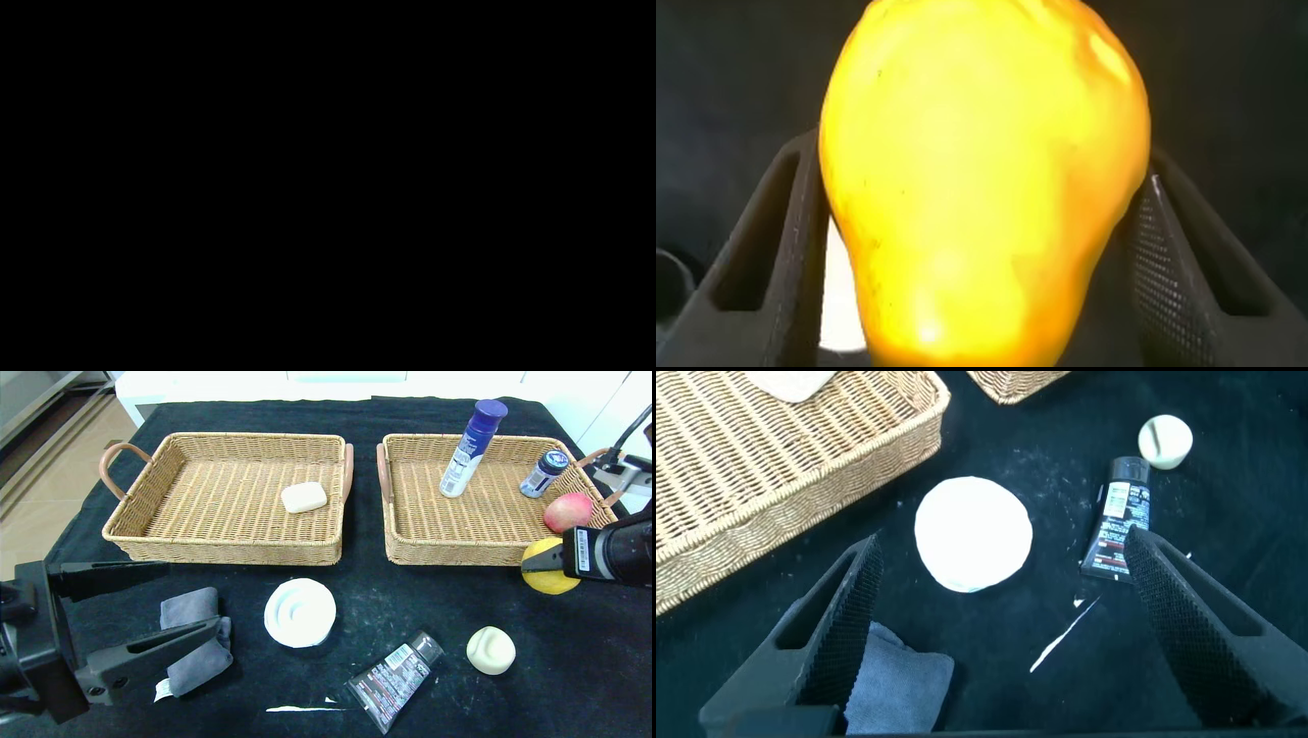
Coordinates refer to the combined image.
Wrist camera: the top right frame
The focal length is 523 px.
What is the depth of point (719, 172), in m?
0.236
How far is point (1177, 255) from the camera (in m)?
0.096
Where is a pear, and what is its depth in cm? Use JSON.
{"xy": [982, 185], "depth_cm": 8.7}
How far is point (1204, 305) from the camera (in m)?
0.088
